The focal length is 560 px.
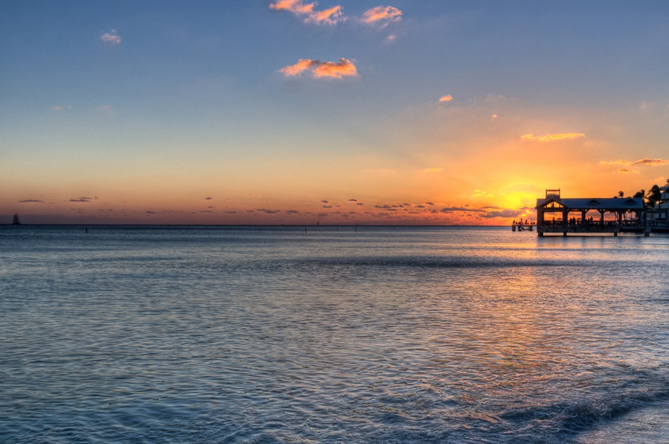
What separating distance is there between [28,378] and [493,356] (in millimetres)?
9237

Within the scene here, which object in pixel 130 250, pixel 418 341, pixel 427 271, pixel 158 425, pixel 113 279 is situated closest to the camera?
pixel 158 425

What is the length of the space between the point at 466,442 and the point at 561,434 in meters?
1.32

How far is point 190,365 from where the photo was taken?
11591mm

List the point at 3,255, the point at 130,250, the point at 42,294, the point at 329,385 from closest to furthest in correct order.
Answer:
the point at 329,385 → the point at 42,294 → the point at 3,255 → the point at 130,250

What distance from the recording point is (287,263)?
47255 mm

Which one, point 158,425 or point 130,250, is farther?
point 130,250

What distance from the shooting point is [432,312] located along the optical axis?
18.7m

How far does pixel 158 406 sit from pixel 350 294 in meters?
15.9

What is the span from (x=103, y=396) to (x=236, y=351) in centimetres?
383

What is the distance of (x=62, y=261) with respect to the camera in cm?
4976

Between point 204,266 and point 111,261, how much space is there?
11.9 meters

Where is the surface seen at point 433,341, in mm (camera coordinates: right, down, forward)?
(2397, 2896, 13581)

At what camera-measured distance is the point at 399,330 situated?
15184 millimetres

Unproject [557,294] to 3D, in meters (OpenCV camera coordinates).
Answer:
(9.75, 3.19, 24.29)

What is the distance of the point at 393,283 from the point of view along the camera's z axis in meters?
29.6

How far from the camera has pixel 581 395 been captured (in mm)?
8914

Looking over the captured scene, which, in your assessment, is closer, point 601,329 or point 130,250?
point 601,329

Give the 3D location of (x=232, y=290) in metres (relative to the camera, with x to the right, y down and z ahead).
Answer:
(-4.77, 3.22, 26.51)

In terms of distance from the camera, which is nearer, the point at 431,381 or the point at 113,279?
the point at 431,381

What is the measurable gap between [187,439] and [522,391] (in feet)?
17.5

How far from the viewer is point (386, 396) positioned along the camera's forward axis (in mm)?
9016

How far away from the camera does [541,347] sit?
42.4 ft
